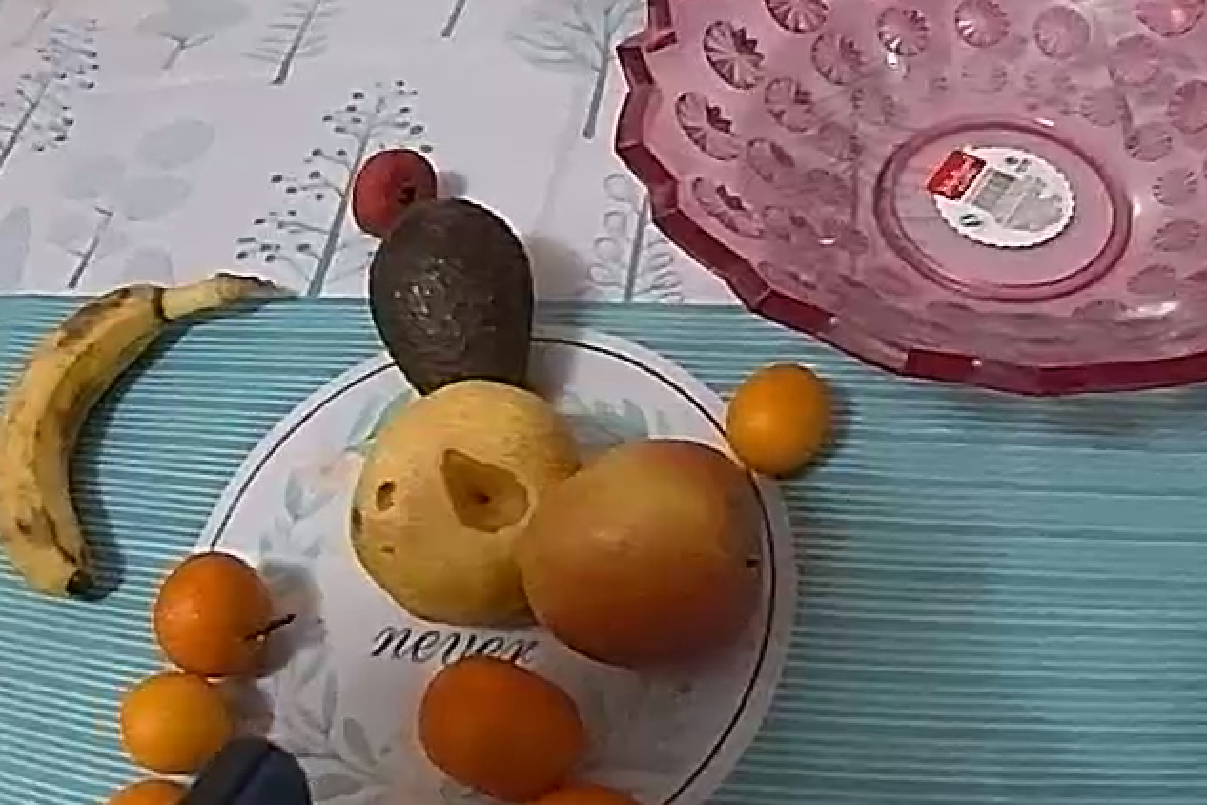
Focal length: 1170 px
<question>To switch this shot from landscape to portrait, suppose you rotate it a quarter turn to the left, counterclockwise. Would the banana then sit above or below the yellow pear?</question>
<answer>below</answer>
<question>If a robot used the avocado's position as its estimate of where the banana is, which way would that estimate be off in the image, left or right?</question>
<answer>right</answer>
<question>Would pushing the avocado away from the reddish apple send it rightward in this image?</question>
<answer>no</answer>
